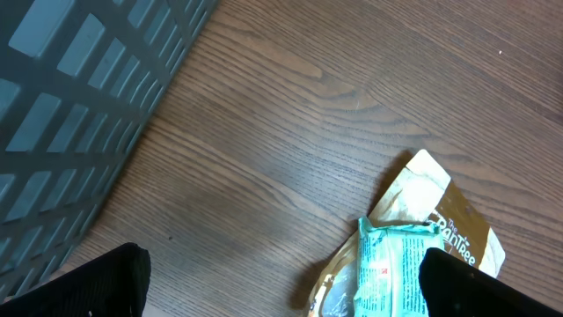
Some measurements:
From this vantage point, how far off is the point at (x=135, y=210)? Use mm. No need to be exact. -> 273
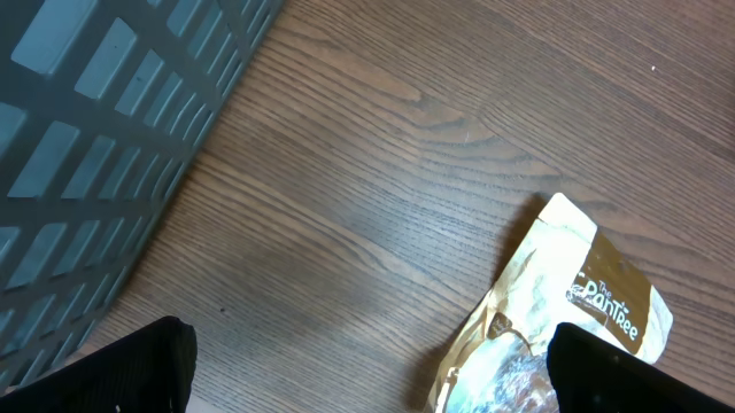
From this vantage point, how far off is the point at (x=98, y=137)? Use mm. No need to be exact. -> 144
